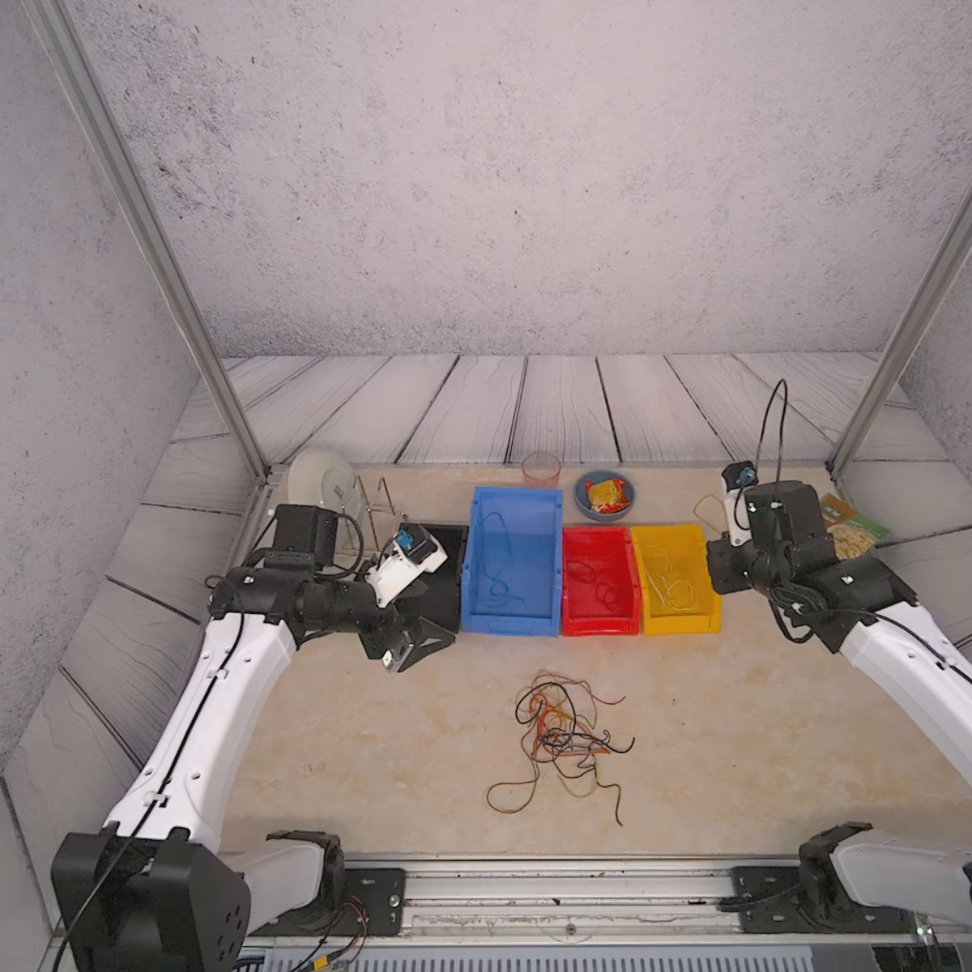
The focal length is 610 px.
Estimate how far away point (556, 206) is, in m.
0.893
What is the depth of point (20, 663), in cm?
66.9
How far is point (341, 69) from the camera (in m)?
0.769
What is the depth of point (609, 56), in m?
0.757
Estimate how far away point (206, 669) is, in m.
0.483
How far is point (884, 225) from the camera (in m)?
0.911
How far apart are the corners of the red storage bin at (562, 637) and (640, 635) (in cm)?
12.5
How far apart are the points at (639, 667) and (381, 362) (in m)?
0.684
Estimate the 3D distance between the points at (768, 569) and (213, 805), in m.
0.524
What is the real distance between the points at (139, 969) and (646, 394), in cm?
102.3
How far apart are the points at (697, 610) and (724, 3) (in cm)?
81.5
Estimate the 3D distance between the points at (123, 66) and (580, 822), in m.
1.124
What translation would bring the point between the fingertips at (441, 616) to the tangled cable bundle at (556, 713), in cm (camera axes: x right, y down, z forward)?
15.1, 16.1, 12.9
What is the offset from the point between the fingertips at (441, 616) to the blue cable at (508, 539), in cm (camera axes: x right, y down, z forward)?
7.8, -7.9, 35.6
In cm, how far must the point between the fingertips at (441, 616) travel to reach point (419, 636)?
9.8
